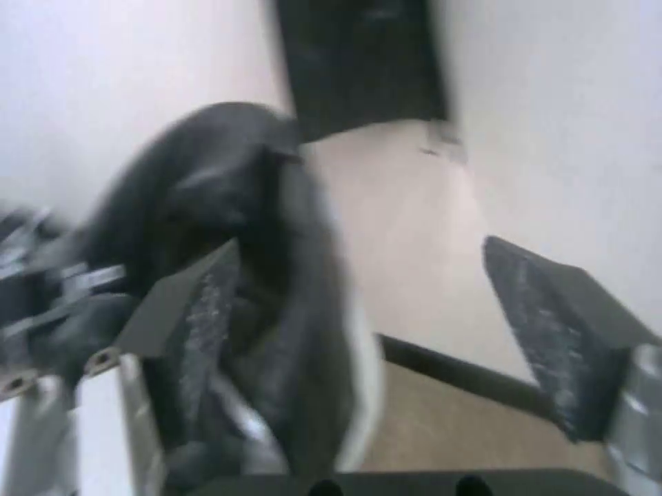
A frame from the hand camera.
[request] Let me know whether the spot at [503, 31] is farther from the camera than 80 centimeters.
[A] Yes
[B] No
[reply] [B]
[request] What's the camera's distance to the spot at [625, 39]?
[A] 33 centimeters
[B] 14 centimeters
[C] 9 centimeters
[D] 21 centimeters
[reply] [A]
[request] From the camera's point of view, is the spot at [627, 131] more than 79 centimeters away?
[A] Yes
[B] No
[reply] [B]
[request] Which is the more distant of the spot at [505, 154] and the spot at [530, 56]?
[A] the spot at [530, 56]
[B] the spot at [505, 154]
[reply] [B]
